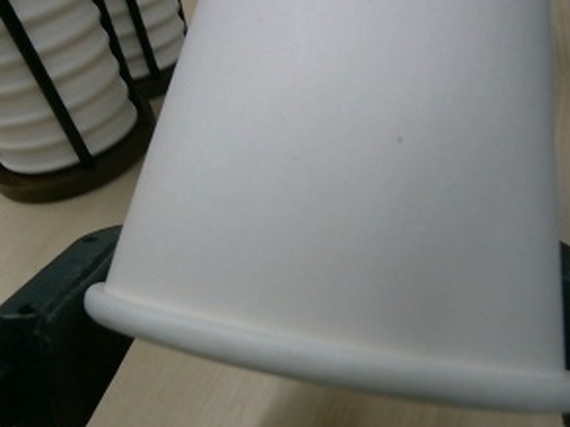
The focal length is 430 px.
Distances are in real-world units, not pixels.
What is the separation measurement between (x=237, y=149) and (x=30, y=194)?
22.1 cm

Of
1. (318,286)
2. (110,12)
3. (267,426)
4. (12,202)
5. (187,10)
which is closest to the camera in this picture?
(318,286)

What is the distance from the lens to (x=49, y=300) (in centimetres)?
6.5

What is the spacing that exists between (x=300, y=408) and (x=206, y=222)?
0.107 m

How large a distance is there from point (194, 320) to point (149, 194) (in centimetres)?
2.3

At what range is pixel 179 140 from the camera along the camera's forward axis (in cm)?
6.6

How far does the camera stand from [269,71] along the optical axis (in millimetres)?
61

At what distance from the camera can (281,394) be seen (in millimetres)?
148

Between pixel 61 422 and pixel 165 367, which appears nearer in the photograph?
pixel 61 422

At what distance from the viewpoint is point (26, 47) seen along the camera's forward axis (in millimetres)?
187

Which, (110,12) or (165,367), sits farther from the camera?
(110,12)

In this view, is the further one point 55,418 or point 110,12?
point 110,12

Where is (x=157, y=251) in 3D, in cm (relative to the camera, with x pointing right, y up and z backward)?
(-1.9, -0.6, -6.3)

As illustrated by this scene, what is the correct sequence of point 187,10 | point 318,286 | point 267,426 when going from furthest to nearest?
point 187,10
point 267,426
point 318,286

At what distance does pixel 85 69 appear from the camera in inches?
8.51

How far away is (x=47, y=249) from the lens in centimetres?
21.2

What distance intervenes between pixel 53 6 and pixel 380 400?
216 millimetres

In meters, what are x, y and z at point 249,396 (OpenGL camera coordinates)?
(-0.012, -0.064, -0.148)

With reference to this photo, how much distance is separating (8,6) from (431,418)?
227mm

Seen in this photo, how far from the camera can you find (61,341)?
6.5 centimetres

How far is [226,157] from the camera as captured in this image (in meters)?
0.060

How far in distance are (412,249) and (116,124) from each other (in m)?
0.226

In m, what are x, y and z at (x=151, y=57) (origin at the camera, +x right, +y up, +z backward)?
(-0.094, 0.109, -0.296)
